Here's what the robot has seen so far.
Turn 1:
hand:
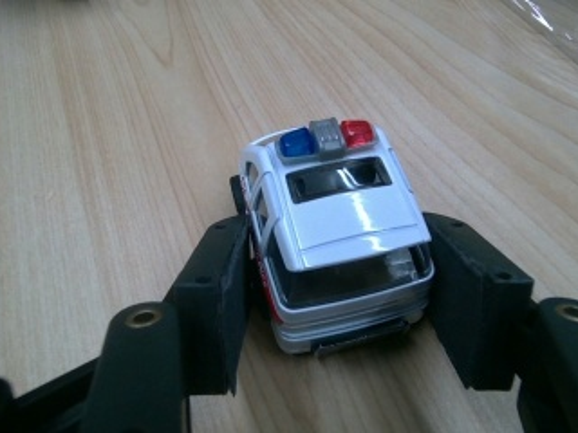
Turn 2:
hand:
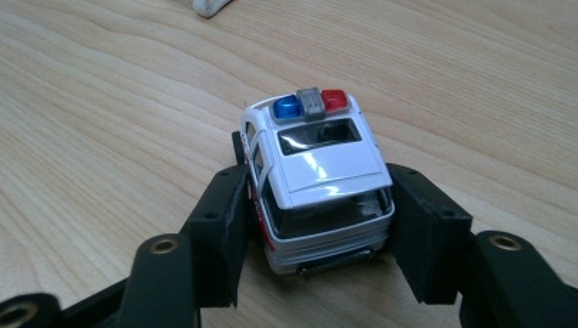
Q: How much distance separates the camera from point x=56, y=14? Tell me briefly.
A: Around 175 millimeters.
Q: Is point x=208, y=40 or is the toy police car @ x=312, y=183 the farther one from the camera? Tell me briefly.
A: I'd go with point x=208, y=40.
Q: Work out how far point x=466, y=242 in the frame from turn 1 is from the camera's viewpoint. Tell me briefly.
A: Approximately 77 millimeters.
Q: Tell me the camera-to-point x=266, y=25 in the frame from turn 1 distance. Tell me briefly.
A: Close to 176 millimeters.
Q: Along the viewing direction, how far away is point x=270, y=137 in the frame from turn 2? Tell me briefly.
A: Estimated at 84 millimeters.
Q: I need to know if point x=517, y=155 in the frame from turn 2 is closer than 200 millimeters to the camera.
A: yes
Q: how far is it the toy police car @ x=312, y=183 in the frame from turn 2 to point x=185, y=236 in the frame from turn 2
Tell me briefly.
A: That's roughly 32 millimeters.
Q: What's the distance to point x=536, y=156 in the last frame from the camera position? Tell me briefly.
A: Approximately 125 millimeters.
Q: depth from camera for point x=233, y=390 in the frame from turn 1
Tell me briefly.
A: 75 millimeters from the camera.
